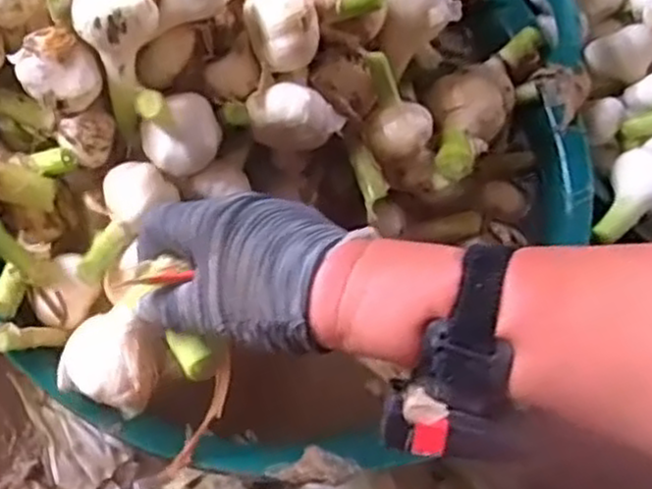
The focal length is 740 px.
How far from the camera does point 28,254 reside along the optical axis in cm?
42.6

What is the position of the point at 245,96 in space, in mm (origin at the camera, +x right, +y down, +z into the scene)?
(-53, -96, 481)

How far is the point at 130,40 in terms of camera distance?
15.88 inches

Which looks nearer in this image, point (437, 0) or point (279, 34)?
point (279, 34)

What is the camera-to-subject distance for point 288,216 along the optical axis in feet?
1.223

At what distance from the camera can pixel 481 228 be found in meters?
0.584

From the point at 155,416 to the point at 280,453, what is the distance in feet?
0.271

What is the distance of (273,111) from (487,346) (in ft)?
0.693

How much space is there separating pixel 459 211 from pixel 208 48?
231mm

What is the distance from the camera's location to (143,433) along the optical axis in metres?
0.451

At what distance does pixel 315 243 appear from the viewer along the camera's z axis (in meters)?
0.360

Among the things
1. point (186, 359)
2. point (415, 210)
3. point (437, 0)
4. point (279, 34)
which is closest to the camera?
point (186, 359)

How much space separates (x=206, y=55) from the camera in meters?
0.470

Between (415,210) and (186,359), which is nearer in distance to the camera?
(186,359)

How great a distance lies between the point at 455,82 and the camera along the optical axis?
57.2cm

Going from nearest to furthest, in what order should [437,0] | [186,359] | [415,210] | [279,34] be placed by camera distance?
[186,359] < [279,34] < [437,0] < [415,210]

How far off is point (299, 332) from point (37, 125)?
22.9 centimetres

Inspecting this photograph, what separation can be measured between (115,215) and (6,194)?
2.75 inches

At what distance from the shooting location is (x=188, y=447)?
0.449 metres

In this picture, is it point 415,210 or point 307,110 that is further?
point 415,210

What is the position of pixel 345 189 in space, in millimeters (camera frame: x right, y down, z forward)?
(11, -40, 542)

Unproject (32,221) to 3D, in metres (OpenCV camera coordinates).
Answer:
(-0.191, -0.015, 0.460)

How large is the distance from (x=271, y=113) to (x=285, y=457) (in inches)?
8.51
